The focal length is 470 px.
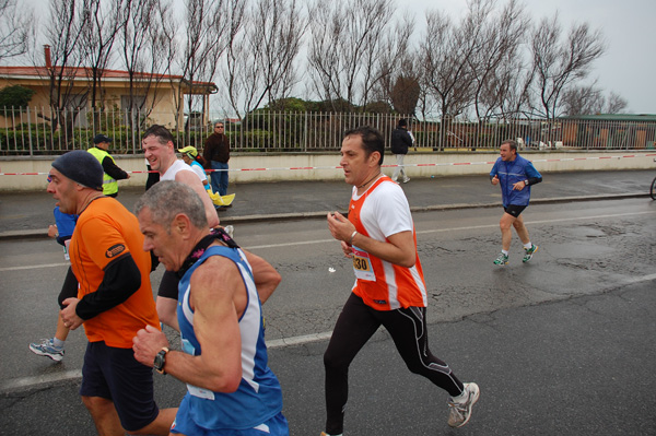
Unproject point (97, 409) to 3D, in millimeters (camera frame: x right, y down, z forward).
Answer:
(-1252, 1041, 2564)

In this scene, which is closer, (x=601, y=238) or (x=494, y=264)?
(x=494, y=264)

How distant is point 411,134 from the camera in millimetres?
16625

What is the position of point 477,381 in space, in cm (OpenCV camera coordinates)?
(117, 129, 371)

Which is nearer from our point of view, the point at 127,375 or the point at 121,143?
the point at 127,375

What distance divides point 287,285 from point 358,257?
307 centimetres

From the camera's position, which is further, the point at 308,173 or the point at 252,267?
the point at 308,173

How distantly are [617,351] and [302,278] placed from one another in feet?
11.8

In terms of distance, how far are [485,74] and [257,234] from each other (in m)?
17.3

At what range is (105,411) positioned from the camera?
101 inches

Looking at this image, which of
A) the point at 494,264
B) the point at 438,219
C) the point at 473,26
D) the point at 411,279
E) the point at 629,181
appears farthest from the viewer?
the point at 473,26

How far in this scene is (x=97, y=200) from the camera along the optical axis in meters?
2.64

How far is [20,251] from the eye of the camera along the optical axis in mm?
7715

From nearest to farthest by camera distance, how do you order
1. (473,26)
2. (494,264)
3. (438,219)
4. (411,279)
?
(411,279)
(494,264)
(438,219)
(473,26)

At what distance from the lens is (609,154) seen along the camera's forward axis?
856 inches

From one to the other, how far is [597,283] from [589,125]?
709 inches

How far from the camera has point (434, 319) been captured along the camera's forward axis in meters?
4.92

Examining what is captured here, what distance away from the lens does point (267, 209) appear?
11.3 m

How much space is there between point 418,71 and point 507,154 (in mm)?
15749

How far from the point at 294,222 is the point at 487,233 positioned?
159 inches

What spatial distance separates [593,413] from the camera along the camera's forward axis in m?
3.29

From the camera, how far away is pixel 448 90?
21328 millimetres

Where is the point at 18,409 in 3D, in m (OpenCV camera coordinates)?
(-2.14, 1.32, 3.25)
